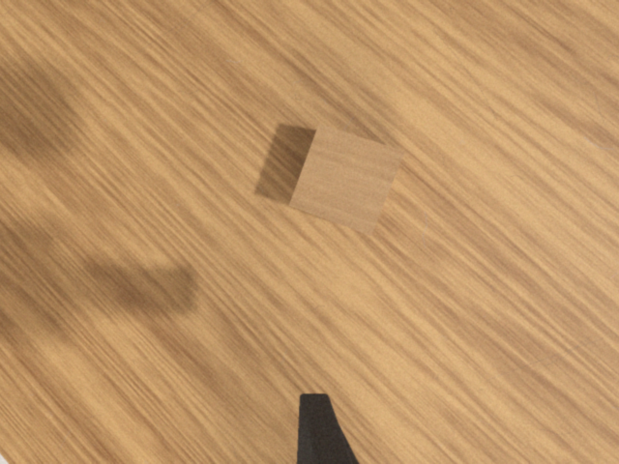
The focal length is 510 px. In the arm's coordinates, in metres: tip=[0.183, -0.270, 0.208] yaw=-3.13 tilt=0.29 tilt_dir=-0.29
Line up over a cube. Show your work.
Cube: pixel (346, 179)
Going straight down, the gripper lands at: (256, 314)
Offset right in the picture ~ 0.039 m
Offset up in the picture ~ 0.060 m
Picture right, in the arm's axes = (cos(yaw), sin(yaw)) = (cos(-3.13), sin(-3.13)) = (-1.000, -0.012)
Picture up, in the arm's axes = (-sin(yaw), cos(yaw)) = (0.012, -1.000)
Move = offset right * picture right + offset up * picture up = 0.039 * (-1.000, -0.012) + 0.060 * (0.012, -1.000) = (-0.038, -0.060) m
Target = tip + move = (0.183, -0.270) + (-0.038, -0.060) = (0.145, -0.330) m
Distance to move = sqrt((-0.038)**2 + (-0.060)**2) = 0.071 m
Lined up to begin with (within 0.02 m)? 0.071 >= 0.02, so no
